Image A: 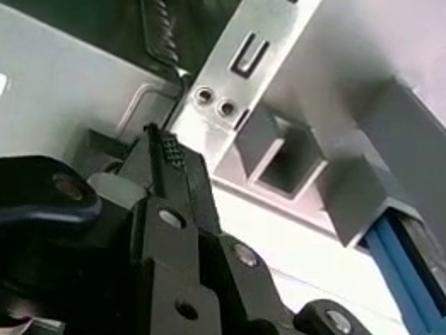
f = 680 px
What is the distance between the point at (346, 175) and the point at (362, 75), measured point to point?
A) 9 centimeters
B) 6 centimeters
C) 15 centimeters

B

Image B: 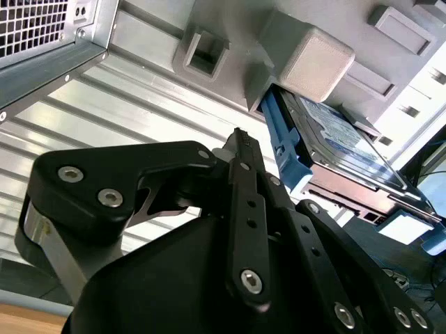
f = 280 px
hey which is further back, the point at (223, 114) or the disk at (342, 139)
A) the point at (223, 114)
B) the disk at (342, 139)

A

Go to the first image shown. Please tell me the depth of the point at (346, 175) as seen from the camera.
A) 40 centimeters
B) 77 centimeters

A

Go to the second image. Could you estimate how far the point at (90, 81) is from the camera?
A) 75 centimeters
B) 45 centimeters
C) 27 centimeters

C

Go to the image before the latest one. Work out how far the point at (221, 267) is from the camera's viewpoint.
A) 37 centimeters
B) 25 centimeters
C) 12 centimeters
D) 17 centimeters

C

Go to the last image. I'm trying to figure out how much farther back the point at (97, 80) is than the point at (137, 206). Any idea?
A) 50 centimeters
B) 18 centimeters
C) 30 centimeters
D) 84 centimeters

B

